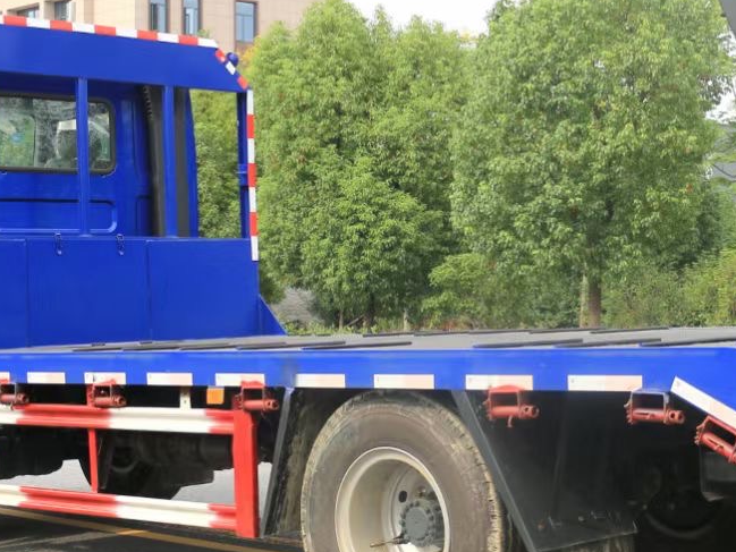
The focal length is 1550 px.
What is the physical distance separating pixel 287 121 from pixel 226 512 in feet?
80.7

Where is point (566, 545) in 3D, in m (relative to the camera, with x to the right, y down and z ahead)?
(0.71, 0.96, 5.53)

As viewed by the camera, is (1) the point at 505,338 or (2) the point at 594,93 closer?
(1) the point at 505,338

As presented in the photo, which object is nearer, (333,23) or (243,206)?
(243,206)

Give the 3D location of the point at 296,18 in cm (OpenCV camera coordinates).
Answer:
(-300, -1089, 6546)

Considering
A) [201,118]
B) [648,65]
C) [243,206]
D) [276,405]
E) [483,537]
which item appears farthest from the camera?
[201,118]

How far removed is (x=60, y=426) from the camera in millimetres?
7713

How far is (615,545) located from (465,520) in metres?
0.60

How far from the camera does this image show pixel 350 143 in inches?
1205

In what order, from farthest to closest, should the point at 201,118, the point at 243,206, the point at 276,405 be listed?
the point at 201,118
the point at 243,206
the point at 276,405

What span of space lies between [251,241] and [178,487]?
190 centimetres

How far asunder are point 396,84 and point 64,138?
22.0 m

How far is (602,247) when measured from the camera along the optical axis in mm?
24471

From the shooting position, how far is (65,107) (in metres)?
9.44

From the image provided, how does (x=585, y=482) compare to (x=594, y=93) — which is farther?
(x=594, y=93)

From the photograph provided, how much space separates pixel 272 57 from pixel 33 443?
81.2 ft

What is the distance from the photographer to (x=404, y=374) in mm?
5820

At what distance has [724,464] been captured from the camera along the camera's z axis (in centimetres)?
525

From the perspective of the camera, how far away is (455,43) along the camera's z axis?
32.2 metres

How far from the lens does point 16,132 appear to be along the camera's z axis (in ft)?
30.3

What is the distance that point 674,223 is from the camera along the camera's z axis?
2441 cm

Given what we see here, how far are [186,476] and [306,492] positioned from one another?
2280mm

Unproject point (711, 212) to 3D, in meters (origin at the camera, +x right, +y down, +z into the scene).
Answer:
(6.38, -1.17, 28.27)
